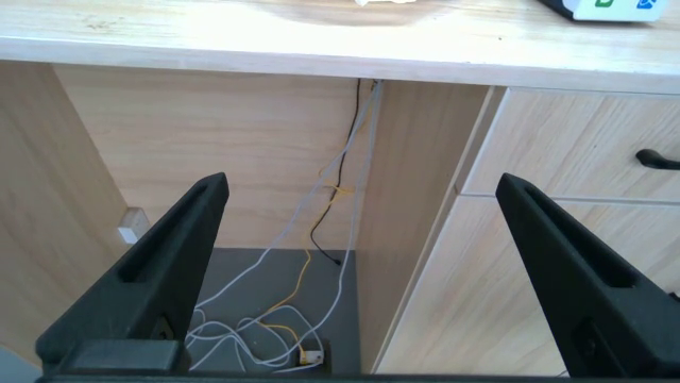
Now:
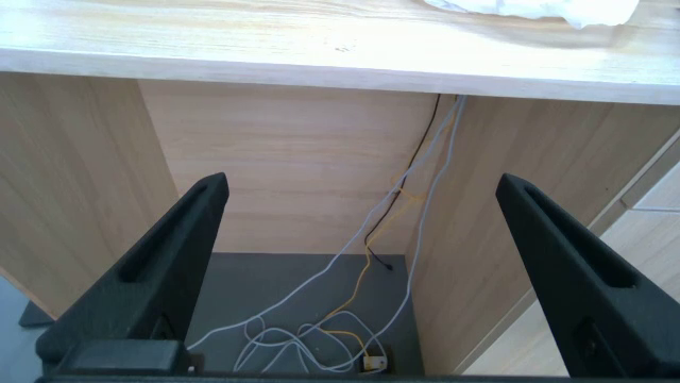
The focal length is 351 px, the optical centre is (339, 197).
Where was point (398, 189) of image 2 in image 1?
[336, 183]
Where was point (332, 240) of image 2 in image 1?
[278, 235]
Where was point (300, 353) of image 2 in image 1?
[236, 347]
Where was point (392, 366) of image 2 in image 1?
[328, 360]
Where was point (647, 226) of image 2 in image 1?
[486, 212]
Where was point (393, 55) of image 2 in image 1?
[158, 34]
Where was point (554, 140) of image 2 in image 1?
[422, 128]
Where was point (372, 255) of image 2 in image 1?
[318, 251]
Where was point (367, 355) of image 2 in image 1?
[302, 350]
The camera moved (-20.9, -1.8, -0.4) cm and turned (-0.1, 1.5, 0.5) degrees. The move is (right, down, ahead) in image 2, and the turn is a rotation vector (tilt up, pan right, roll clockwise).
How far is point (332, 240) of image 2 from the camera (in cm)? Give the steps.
Same point in image 1: (278, 235)
Lens distortion: small
With the camera's turn undone = (278, 235) rotated by (0.1, -1.5, -0.5) degrees = (269, 235)
Disparity in x = 269 - 332 = -63 px
Pixels from centre = 269 - 339 = -70 px
Depth = (focal length * move right - pixels from centre * move ahead) / disparity = (351 * (-20.9) - (-70) * (-0.4)) / (-63) = (-7335.9 - 28) / (-63) = -7363.9 / (-63) = 116.9 cm
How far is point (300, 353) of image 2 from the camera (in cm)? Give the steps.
Same point in image 1: (236, 347)
Lens distortion: small
With the camera's turn undone = (236, 347) rotated by (0.1, -1.5, -0.5) degrees = (227, 348)
Disparity in x = 227 - 300 = -73 px
Pixels from centre = 227 - 339 = -112 px
Depth = (focal length * move right - pixels from centre * move ahead) / disparity = (351 * (-20.9) - (-112) * (-0.4)) / (-73) = (-7335.9 - 44.8) / (-73) = -7380.7 / (-73) = 101.1 cm
